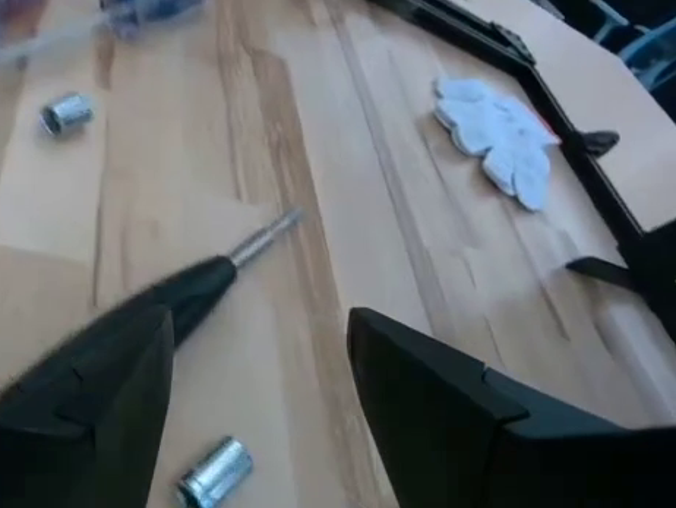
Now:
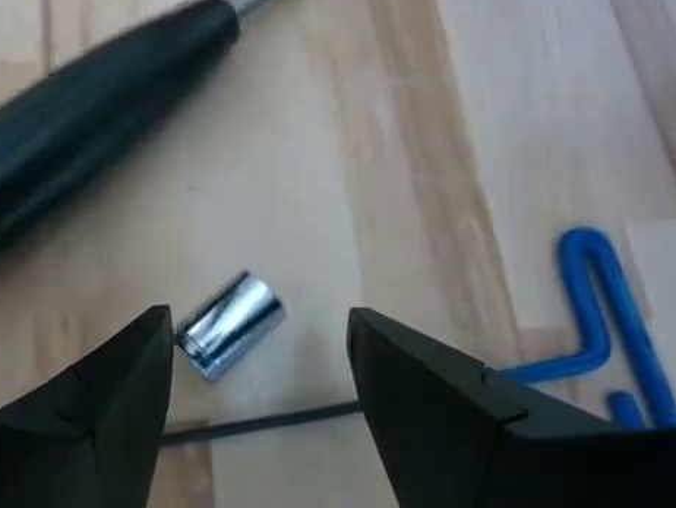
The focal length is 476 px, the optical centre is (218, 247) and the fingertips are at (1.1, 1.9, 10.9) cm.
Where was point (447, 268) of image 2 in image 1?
[339, 449]
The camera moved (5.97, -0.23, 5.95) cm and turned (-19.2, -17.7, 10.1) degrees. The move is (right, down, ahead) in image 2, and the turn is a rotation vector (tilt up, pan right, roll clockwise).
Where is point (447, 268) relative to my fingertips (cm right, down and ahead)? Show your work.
Same point in image 1: (339, 449)
Lens distortion: small
Without the rotation = (339, 449) rotated by (19.2, 17.7, -10.1) degrees = (521, 255)
Parallax in x = 521 - 447 = 74 px
Pixels from centre = 521 - 218 = 303 px
Depth = (focal length * move right - pixels from centre * move ahead) / parallax = (476 * 5.97 - 303 * 5.95) / 74 = (2841.72 - 1802.85) / 74 = 1038.87 / 74 = 14.0 cm
Right of the camera = (x - centre x) * depth / focal length = (447 - 218) * 14.0 / 476 = 6.7 cm
Down from the camera = (y - centre y) * depth / focal length = (268 - 247) * 14.0 / 476 = 0.6 cm
From the fingertips = (right, down, depth) - fingertips = (6.7, 0.6, 14.0) - (1.1, 1.9, 10.9) = (5.6, -1.3, 3.1) cm
Between the fingers? no
